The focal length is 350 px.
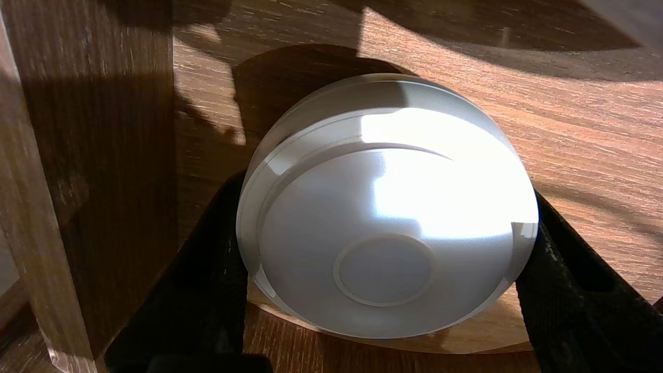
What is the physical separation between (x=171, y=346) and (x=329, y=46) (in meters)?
0.095

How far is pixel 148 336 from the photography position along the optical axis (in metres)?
0.062

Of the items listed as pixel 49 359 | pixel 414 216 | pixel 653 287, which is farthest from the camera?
pixel 653 287

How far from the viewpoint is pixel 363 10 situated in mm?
109

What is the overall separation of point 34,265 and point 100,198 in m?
0.021

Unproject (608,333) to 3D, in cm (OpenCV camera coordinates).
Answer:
(4.8, 2.6, 6.0)

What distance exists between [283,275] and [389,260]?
1.05 inches

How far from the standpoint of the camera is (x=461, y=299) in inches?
3.48

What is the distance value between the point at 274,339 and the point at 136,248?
0.317 feet

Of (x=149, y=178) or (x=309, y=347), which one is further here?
(x=309, y=347)

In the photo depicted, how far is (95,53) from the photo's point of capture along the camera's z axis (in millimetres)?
82

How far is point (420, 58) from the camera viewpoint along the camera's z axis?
0.116 m

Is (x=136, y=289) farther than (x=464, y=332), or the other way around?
(x=464, y=332)

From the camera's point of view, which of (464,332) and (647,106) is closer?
(647,106)

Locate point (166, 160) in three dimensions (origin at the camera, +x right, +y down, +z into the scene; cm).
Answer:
(-6.2, -1.0, 13.2)

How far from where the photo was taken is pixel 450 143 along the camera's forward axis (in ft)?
0.240

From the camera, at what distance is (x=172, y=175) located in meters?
0.139

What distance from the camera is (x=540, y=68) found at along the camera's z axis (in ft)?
0.383

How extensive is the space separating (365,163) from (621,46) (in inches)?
4.14

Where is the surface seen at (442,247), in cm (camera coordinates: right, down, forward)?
(2.5, 1.4, 8.0)

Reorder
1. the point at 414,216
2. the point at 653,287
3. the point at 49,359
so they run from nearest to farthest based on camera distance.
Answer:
1. the point at 414,216
2. the point at 49,359
3. the point at 653,287

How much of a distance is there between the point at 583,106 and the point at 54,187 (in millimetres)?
161

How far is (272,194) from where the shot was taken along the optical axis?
0.079 meters
